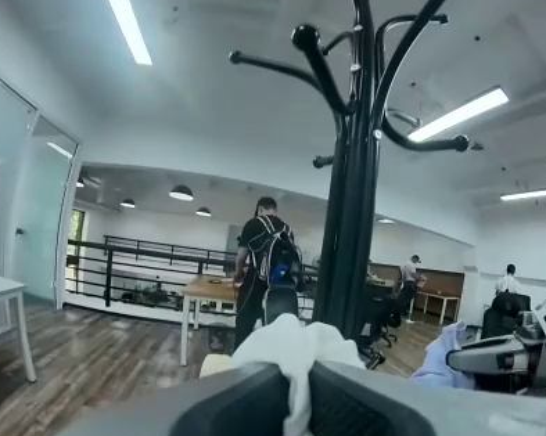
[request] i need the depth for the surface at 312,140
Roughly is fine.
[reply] 3.1m
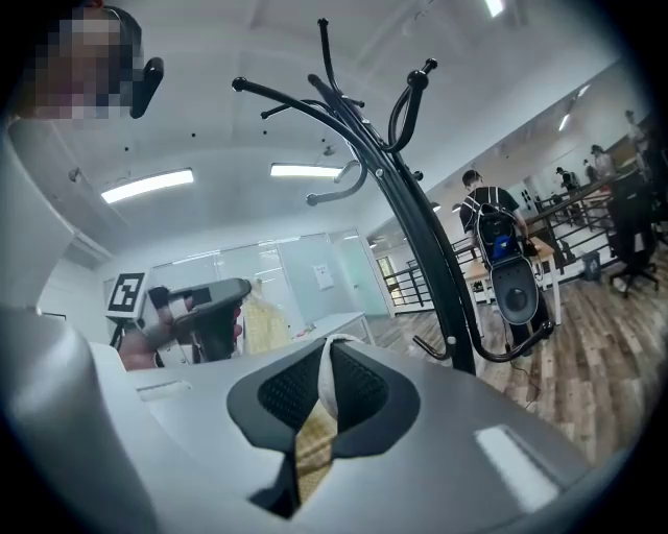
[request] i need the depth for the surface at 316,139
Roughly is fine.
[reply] 2.3m
